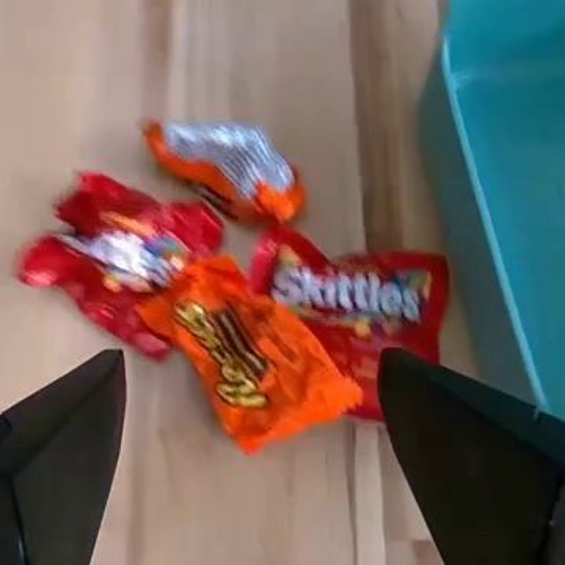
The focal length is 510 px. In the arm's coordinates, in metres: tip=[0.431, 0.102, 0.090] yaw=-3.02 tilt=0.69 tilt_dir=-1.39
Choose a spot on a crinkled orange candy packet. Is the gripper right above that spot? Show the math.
Crinkled orange candy packet: pixel (280, 390)
Spot straight below the gripper: (251, 403)
Gap right in the picture ≈ 0.011 m
Gap up in the picture ≈ 0.004 m
Picture right, in the arm's axes = (cos(yaw), sin(yaw)) = (cos(-3.02), sin(-3.02)) = (-0.993, -0.121)
Picture up, in the arm's axes = (-sin(yaw), cos(yaw)) = (0.121, -0.993)
Move = gap right × picture right + gap up × picture up = 0.011 × (-0.993, -0.121) + 0.004 × (0.121, -0.993) = (-0.010, -0.005) m
Target = tip + move = (0.431, 0.102) + (-0.010, -0.005) = (0.421, 0.097) m
Distance to move = √((-0.010)² + (-0.005)²) = 0.011 m
Lined up (within 0.02 m)? 0.011 < 0.02, so yes
